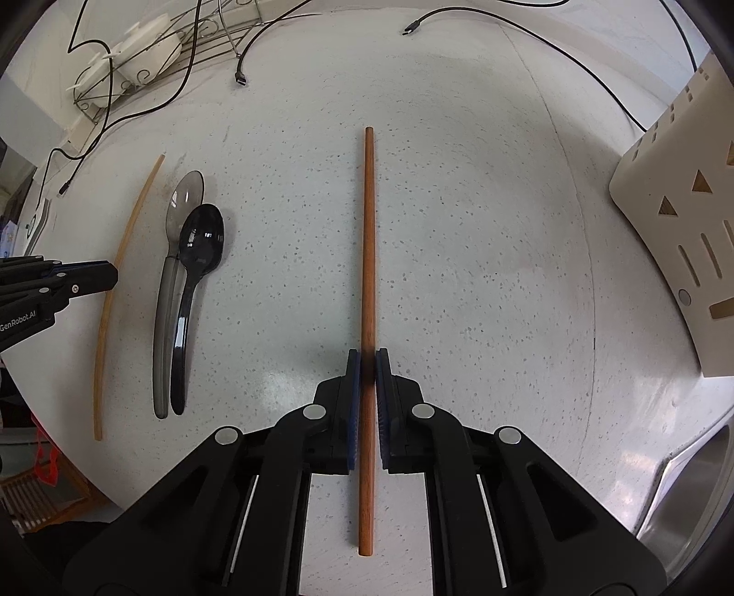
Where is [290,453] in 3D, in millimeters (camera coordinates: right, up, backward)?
(-19, -42, -61)

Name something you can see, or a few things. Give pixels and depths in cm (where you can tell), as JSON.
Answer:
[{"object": "cream slotted holder", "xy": [678, 239]}, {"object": "dark brown chopstick", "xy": [368, 229], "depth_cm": 14.5}, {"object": "black spoon", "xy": [201, 239], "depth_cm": 14.1}, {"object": "clear grey spoon", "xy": [185, 196]}]

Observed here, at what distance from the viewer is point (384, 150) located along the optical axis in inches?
6.21

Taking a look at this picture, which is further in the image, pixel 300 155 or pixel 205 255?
pixel 300 155

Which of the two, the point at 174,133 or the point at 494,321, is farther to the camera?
the point at 174,133

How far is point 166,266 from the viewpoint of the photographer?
0.480ft

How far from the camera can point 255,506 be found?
0.142 ft

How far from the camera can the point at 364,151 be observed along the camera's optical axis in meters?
0.159

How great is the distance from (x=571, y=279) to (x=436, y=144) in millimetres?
116

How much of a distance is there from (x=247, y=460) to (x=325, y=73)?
0.837 feet

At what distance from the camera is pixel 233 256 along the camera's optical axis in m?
0.151

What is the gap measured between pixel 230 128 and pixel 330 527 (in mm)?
280

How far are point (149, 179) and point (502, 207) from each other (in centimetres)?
27.1

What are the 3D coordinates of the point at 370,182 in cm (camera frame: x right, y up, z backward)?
(0.3, 6.0, -15.1)

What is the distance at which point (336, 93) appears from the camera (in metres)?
0.174

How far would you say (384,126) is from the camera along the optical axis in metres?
0.162

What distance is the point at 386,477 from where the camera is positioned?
119 mm

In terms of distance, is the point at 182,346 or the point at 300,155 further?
the point at 300,155
